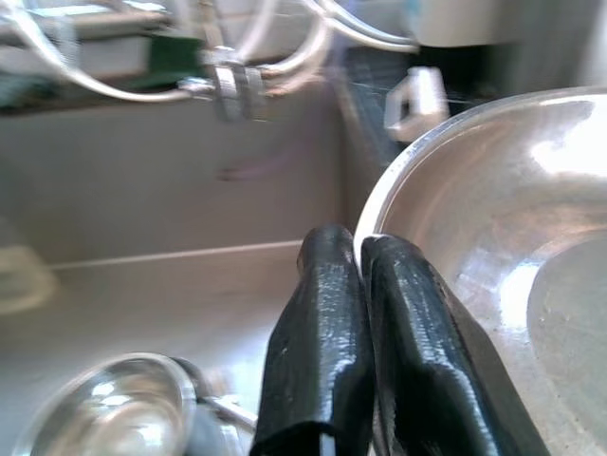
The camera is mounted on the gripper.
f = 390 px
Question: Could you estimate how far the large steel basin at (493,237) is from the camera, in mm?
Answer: 144 mm.

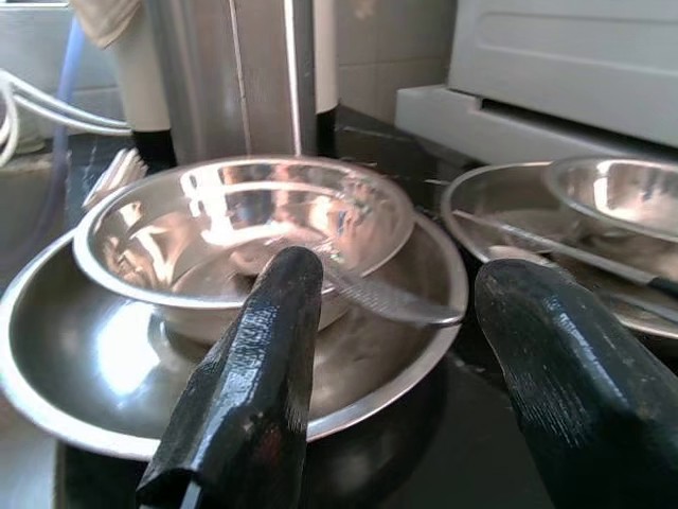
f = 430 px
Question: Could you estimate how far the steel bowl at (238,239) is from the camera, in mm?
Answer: 230 mm.

